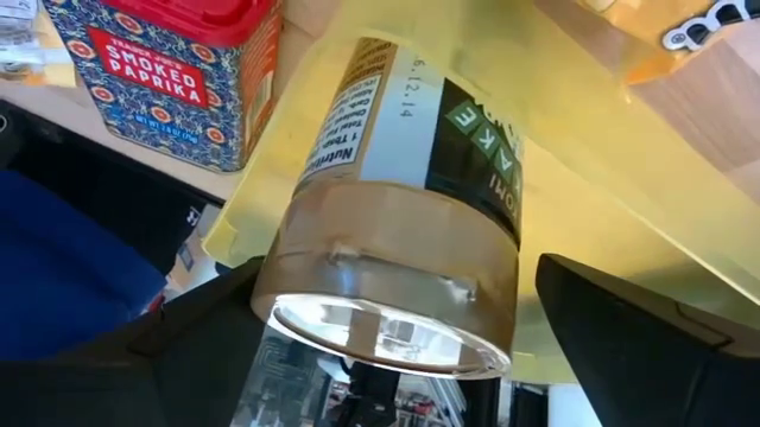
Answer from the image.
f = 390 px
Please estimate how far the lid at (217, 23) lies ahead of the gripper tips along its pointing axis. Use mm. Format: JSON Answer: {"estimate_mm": 25}
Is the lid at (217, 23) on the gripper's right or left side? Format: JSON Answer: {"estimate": "left"}
